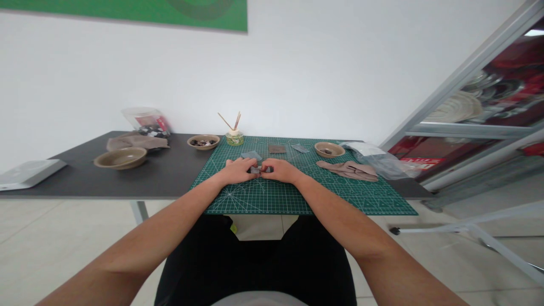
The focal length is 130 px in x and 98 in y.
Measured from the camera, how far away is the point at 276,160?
0.389 meters

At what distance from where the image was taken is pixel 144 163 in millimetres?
426

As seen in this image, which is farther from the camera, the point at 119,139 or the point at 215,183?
the point at 119,139

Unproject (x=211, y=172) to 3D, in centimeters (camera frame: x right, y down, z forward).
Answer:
(-18.2, 7.9, 41.1)

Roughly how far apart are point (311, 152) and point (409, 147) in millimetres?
1566

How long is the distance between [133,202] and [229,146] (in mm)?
690

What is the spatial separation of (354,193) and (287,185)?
191 millimetres

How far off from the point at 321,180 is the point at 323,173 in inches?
1.79

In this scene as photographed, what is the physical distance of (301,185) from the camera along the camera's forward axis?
34.1 cm

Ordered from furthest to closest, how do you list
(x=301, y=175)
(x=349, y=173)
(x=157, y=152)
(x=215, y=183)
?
(x=157, y=152), (x=349, y=173), (x=301, y=175), (x=215, y=183)

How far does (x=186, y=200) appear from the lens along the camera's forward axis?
0.277 m

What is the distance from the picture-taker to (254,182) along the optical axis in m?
0.388

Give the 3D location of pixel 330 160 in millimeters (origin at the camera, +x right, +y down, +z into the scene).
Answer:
(233, 37, 509)

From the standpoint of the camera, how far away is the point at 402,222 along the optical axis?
1030 mm

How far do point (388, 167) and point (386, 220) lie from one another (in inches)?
39.81

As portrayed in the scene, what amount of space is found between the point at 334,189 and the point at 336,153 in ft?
0.697

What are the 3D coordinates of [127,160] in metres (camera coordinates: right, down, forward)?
(-0.455, 0.031, 0.423)

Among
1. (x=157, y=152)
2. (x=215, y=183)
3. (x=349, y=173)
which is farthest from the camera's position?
(x=157, y=152)

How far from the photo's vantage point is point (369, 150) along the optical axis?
1.631 ft

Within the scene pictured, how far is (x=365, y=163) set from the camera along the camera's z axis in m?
0.475

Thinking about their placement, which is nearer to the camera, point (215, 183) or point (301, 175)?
point (215, 183)

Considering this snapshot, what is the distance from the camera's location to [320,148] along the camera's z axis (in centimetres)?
54.7

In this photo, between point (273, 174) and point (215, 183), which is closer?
point (215, 183)
